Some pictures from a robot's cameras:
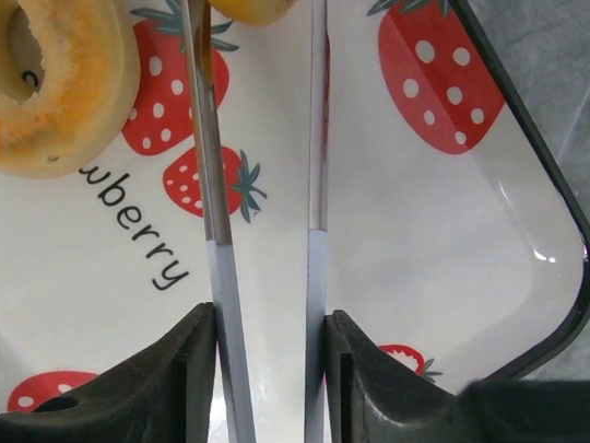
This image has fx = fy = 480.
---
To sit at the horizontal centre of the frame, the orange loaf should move right.
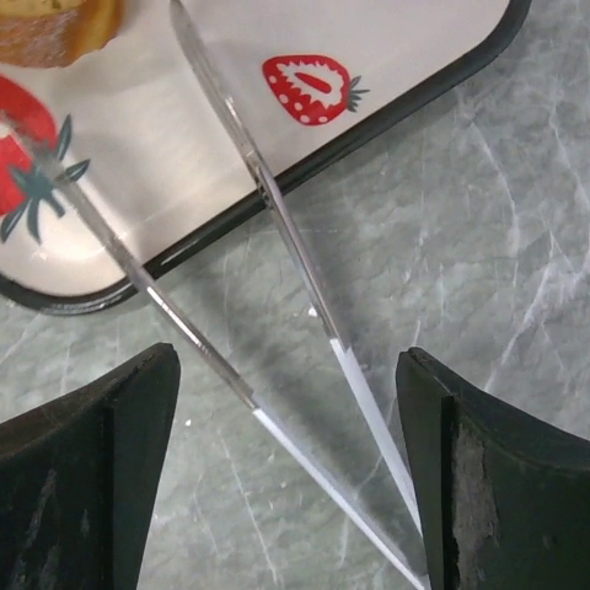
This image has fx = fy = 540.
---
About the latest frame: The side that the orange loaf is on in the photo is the left.
